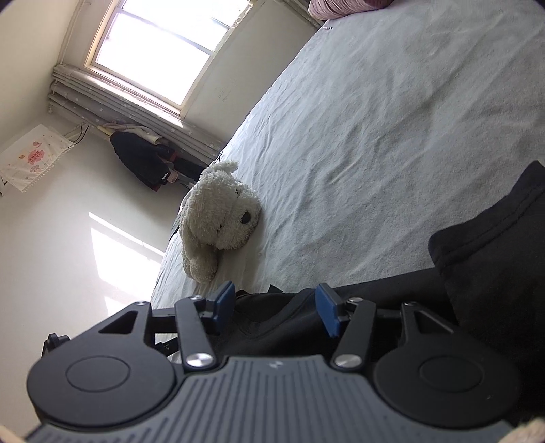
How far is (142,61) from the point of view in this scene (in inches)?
75.74

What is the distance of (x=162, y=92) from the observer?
2.193m

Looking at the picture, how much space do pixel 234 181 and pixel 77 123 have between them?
287.4 cm

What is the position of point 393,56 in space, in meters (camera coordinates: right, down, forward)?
(0.179, -0.253, 0.285)

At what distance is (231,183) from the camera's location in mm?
425

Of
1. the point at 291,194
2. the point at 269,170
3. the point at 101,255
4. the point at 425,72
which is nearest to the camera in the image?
the point at 425,72

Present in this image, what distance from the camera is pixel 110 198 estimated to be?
1.986 m

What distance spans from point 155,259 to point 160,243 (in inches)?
6.81

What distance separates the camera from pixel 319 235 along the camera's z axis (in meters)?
0.260

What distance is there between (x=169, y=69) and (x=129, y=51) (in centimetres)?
53.8

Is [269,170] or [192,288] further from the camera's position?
[192,288]

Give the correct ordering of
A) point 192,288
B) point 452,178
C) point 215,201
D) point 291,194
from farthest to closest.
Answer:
1. point 192,288
2. point 215,201
3. point 291,194
4. point 452,178

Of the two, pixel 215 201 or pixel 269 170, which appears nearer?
pixel 215 201

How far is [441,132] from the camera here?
17.1cm

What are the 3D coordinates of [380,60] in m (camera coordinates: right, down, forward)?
(0.170, -0.265, 0.315)

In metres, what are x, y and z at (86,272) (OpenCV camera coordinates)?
(-1.408, 0.346, 1.499)

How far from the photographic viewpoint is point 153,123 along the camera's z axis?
7.032 ft

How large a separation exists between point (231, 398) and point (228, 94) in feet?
8.145

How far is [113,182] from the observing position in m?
2.091

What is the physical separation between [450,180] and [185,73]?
2625mm

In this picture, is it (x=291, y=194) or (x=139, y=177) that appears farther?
(x=139, y=177)

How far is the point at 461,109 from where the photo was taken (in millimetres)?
157

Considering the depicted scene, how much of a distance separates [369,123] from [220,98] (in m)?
2.266
